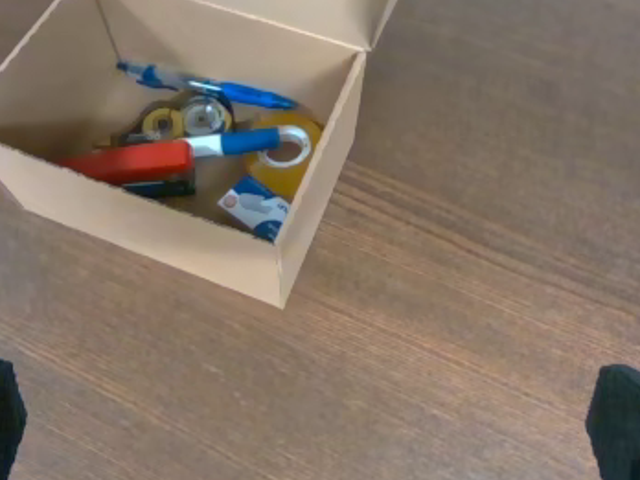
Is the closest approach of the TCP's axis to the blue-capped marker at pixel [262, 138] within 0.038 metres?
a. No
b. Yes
a
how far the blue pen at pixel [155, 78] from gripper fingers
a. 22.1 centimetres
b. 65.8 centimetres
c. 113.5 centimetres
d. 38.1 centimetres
d
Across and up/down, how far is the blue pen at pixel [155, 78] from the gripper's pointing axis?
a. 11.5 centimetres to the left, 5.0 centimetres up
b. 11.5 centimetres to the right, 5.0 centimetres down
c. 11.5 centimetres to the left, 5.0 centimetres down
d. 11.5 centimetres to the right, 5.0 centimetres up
c
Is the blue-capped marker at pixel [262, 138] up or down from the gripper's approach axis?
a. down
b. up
a
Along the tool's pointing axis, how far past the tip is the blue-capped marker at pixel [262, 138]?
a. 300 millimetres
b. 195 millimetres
a
